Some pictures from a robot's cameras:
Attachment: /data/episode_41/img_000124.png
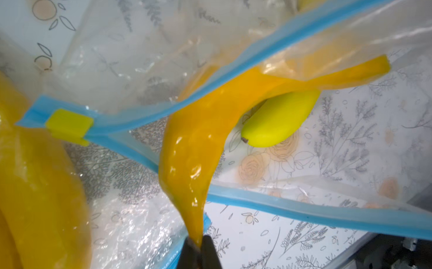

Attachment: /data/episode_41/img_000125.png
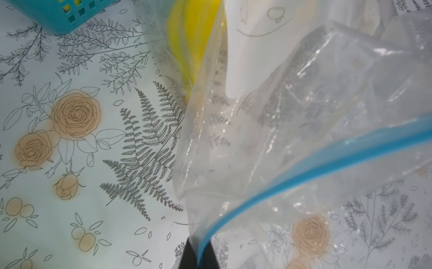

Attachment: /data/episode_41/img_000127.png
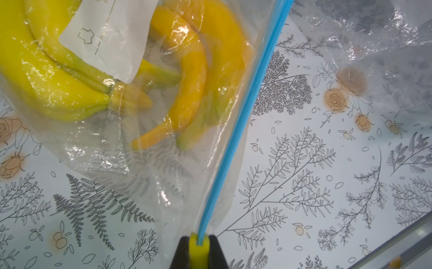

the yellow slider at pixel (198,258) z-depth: 3.2 inches.
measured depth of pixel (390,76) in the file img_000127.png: 11.2 inches.
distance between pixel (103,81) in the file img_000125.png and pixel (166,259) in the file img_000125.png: 6.2 inches.
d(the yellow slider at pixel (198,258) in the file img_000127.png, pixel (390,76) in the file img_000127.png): 13.1 inches.
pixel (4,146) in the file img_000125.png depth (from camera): 5.5 inches.
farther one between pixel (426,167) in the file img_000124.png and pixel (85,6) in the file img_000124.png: Pixel (426,167) in the file img_000124.png.
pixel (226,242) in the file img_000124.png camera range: 7.0 inches.
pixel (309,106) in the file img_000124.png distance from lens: 6.6 inches.
